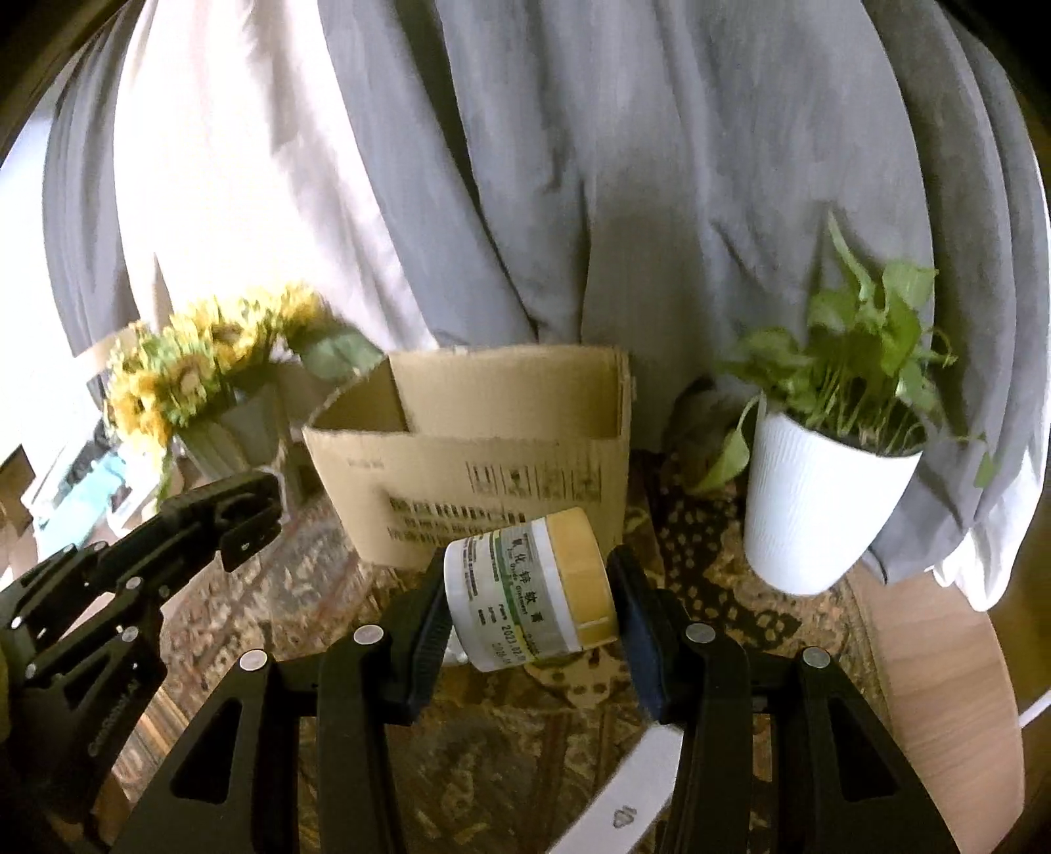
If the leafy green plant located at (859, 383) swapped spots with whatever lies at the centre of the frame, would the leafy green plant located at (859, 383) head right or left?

Left

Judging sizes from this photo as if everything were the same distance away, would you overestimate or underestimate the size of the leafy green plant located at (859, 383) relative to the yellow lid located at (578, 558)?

Underestimate

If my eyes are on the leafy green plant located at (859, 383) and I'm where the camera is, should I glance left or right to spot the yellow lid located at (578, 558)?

Left

